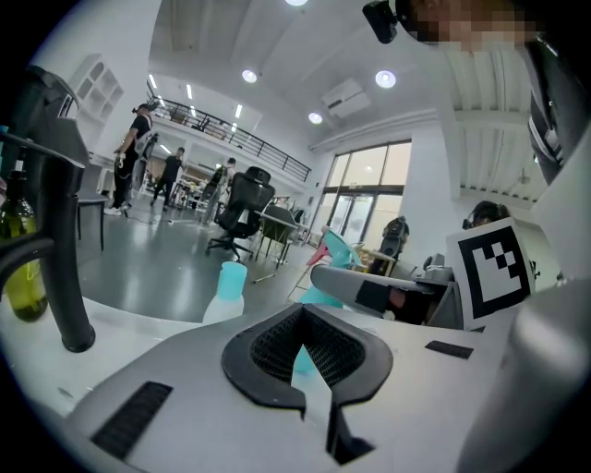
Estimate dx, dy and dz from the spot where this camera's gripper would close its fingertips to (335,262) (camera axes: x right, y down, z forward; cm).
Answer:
(4.0, -1.8, 6.6)

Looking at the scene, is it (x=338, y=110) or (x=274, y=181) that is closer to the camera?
(x=338, y=110)

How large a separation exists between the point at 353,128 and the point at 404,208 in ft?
11.658

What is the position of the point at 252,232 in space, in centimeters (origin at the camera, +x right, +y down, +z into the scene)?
(-53.3, -3.6, 156.9)

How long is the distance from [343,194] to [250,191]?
4.132m

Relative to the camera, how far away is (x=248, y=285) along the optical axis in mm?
1187

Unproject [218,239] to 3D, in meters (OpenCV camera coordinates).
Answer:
(-1.055, 0.056, 1.690)

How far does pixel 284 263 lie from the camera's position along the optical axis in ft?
7.192

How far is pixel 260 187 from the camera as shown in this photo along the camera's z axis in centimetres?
147.2

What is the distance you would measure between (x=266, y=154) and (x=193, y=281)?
5678 millimetres

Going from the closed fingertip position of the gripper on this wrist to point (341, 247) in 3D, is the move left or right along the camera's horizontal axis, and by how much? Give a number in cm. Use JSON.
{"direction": "right", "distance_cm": 4.9}

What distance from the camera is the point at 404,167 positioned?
313.2 cm

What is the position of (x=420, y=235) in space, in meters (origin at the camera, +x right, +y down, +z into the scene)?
(2.467, -0.007, 2.303)

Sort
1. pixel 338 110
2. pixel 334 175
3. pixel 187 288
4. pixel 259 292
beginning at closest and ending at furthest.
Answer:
pixel 187 288
pixel 259 292
pixel 338 110
pixel 334 175

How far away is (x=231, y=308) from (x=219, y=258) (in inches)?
64.73

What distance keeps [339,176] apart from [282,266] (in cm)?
460.2

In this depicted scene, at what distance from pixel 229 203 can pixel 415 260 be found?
3285 mm

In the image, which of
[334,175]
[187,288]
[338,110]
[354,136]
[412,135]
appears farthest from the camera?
[334,175]

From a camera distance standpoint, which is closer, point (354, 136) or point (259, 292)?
point (259, 292)

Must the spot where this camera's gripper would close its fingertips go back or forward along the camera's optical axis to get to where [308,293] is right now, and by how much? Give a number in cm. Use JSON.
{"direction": "forward", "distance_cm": 6.4}

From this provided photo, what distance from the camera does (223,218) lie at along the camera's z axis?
1423mm

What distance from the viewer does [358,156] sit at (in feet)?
15.209

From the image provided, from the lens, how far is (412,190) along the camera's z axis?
8.526 ft

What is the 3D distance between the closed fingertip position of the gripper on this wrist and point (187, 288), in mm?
1102

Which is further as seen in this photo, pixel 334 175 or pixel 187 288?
pixel 334 175

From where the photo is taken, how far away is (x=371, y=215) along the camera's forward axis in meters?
3.772

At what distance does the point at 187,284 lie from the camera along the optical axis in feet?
2.776
